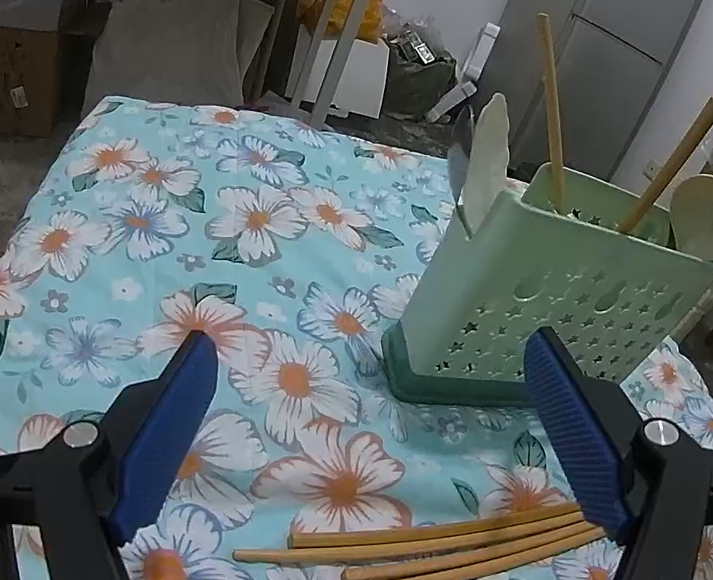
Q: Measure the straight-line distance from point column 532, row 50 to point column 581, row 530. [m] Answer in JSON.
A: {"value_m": 2.039}
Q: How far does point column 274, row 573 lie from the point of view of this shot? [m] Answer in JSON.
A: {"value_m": 0.178}
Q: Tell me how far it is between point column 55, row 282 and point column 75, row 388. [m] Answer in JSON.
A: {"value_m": 0.080}
